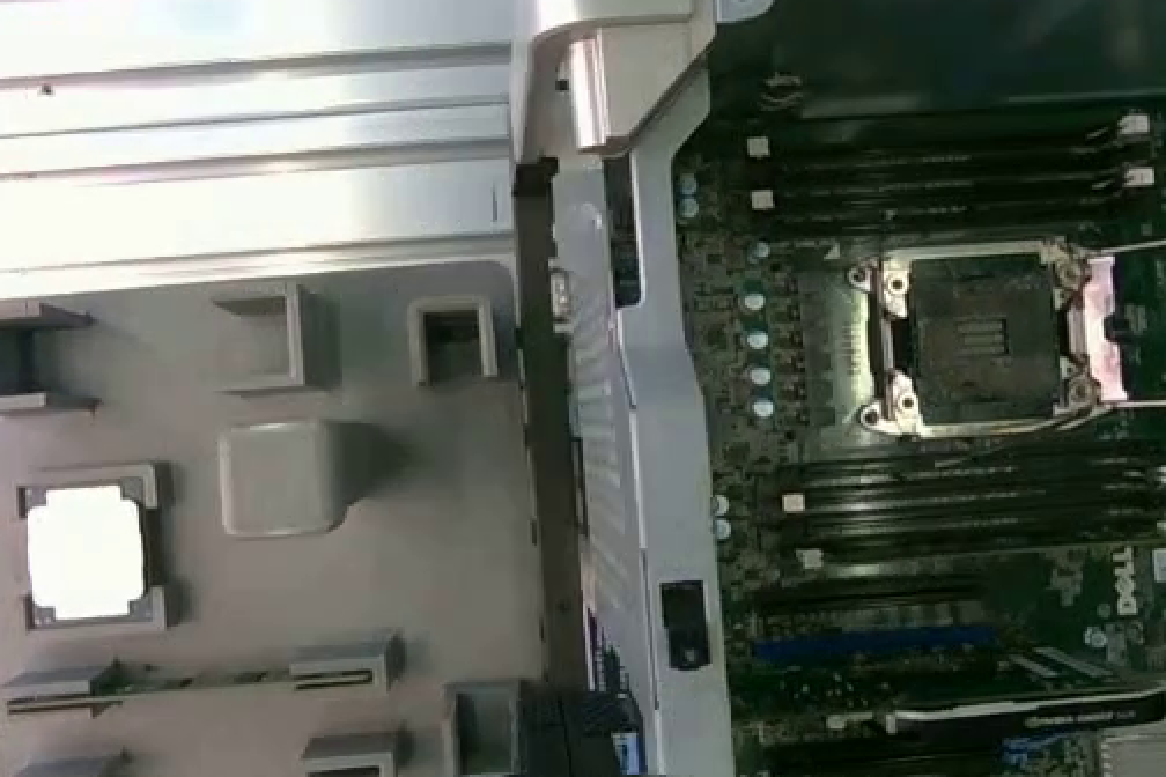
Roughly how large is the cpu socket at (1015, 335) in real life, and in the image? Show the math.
Actual size: about 9.1 cm
Opposite edges: (869, 348), (1104, 328)
Apparent size = sqrt((1104 - 869)^2 + (348 - 328)^2) = 236 px
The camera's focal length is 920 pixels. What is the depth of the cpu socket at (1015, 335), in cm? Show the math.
Distance = focal length * actual size / apparent size = 920 * 9.1 / 236 = 35.5 cm
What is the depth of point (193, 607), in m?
0.36
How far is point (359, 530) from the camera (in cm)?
36.5
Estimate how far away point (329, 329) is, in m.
0.36
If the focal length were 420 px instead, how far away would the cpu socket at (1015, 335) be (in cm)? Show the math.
Distance = focal length * actual size / apparent size = 420 * 9.1 / 236 = 16.2 cm
